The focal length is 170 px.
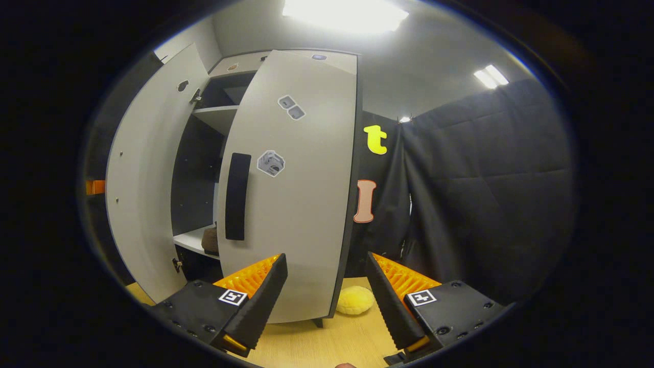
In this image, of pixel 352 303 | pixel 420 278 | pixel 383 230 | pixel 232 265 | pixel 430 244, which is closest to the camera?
pixel 420 278

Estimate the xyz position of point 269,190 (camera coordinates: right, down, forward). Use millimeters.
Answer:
(-97, 4, 260)

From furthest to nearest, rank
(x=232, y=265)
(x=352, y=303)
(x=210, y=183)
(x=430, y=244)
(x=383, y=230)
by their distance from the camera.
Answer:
(x=383, y=230) → (x=430, y=244) → (x=210, y=183) → (x=352, y=303) → (x=232, y=265)

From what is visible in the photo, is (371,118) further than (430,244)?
Yes

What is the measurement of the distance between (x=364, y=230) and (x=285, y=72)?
0.993 meters

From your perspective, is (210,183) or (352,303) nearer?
(352,303)

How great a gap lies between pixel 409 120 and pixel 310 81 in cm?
109.3

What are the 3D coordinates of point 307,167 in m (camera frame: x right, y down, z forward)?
(-0.035, -0.041, 0.283)

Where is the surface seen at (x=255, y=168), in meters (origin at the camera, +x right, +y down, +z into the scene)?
(-0.121, -0.037, 0.251)

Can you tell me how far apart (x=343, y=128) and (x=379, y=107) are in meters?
1.142

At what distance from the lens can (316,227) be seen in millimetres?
287

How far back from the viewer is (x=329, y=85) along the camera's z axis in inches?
11.89

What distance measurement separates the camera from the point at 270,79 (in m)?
0.260

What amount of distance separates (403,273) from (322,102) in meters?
0.344

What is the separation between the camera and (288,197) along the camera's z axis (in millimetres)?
271

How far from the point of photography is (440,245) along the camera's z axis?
67.1cm

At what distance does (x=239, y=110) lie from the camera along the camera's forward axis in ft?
0.795

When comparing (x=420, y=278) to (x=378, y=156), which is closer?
(x=420, y=278)

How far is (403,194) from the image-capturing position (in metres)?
1.030

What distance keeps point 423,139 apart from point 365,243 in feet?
2.875

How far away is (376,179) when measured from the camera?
103.7cm

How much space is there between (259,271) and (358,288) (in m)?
0.585

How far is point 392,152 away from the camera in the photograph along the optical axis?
1110mm
